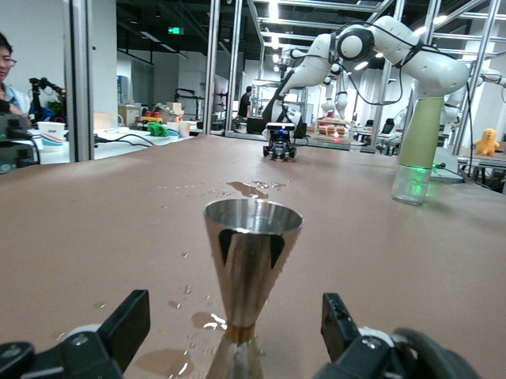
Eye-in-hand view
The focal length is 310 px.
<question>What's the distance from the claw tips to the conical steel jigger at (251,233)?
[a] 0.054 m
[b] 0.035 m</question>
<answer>a</answer>
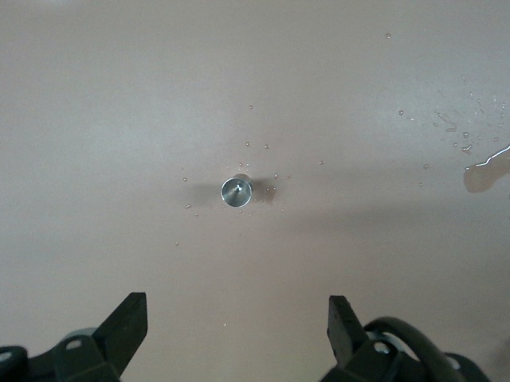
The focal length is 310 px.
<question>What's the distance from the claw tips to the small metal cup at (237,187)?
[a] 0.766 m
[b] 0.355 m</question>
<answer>b</answer>
